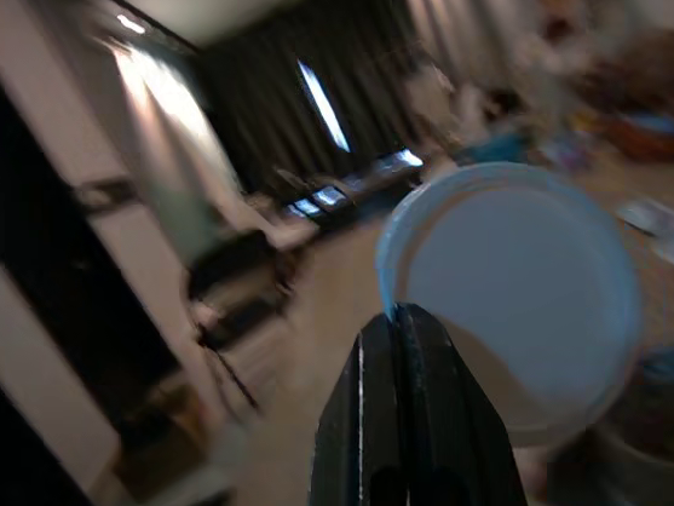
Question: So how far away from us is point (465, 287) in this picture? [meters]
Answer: Point (465, 287) sits about 0.121 meters away.

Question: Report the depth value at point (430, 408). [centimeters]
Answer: The camera is 7.3 centimeters from point (430, 408).

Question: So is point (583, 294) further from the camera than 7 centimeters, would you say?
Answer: yes

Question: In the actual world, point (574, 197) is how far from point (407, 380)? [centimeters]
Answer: That's roughly 7.7 centimeters.

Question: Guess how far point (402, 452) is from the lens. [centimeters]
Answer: It's roughly 7.0 centimeters from the lens.

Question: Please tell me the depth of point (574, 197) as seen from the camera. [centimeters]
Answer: It's about 12.9 centimeters away.

